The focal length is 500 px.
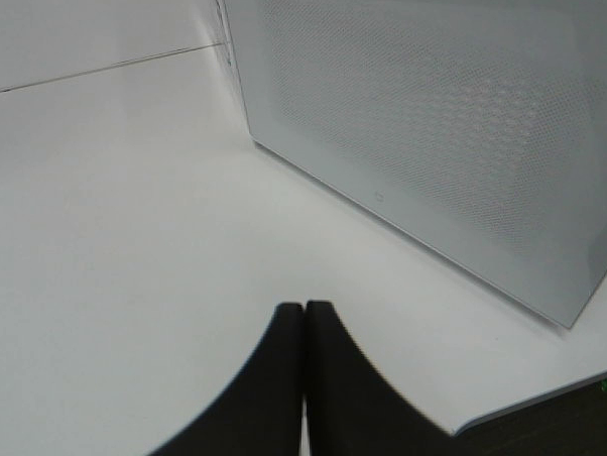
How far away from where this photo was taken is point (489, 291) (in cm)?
40.3

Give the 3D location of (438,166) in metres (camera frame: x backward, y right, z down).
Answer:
(-0.357, 0.097, -0.044)

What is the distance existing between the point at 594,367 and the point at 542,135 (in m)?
0.184

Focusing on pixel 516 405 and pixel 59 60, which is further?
pixel 59 60

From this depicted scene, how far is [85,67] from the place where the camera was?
2.225ft

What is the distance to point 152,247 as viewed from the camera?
0.459m

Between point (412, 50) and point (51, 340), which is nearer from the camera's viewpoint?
point (412, 50)

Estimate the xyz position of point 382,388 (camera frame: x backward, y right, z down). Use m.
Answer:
(-0.081, 0.013, 0.026)

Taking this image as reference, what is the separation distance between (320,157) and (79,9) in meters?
0.408

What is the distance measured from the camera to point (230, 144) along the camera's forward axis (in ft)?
1.792

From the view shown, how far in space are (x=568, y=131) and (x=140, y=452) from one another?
0.330 meters

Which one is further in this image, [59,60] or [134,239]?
[59,60]

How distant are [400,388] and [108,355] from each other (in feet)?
0.730

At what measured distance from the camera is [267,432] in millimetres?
68

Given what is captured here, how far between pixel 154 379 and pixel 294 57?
0.278 meters

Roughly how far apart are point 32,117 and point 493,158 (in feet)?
1.790

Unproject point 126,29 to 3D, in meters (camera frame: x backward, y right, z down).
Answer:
(-0.673, -0.241, -0.270)

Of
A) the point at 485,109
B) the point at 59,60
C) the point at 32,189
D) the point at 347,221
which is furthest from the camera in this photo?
the point at 59,60

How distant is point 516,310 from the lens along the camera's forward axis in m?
0.390

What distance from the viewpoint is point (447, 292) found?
0.405 metres

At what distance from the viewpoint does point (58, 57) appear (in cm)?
66.2

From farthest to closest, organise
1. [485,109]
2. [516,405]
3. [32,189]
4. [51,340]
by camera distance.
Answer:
[32,189], [51,340], [516,405], [485,109]

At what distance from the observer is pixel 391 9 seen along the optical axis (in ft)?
1.004
